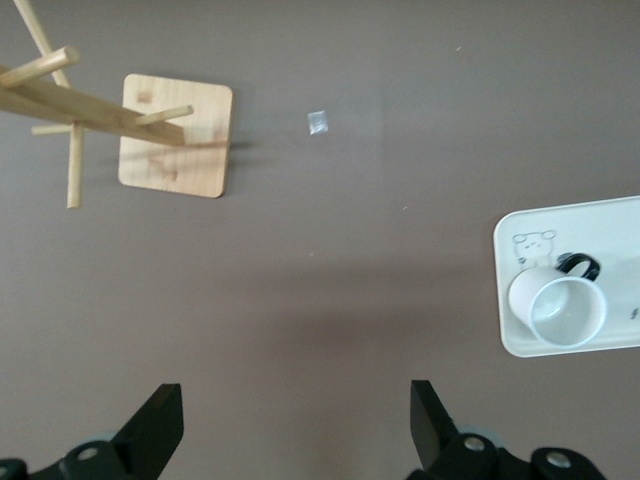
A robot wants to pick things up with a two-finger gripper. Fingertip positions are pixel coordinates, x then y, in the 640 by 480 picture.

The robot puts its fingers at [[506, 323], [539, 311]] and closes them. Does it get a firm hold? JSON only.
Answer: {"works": true}

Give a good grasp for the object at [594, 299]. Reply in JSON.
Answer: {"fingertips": [[545, 317], [559, 355]]}

